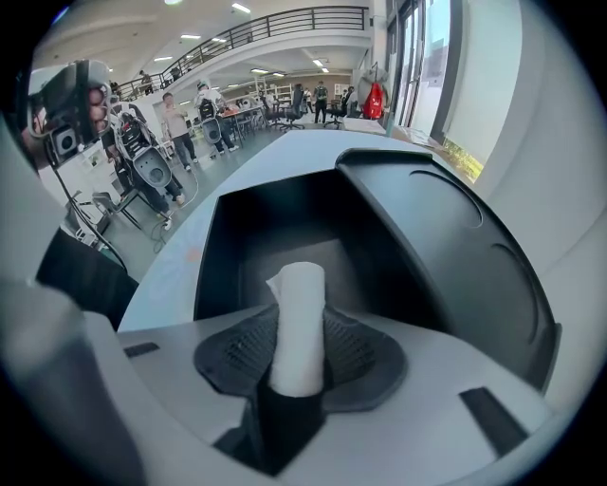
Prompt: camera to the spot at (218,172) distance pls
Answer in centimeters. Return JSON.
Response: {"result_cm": 213.7}

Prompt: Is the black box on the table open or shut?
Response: Open

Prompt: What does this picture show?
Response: A gripper with black fingers holds a white roll in front of an open black box on a light table, with people and robotic equipment in a large, bright room behind.

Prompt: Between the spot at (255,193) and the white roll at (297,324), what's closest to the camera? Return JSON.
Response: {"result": "white roll at (297,324)"}

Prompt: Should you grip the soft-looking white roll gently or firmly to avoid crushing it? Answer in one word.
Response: Gently

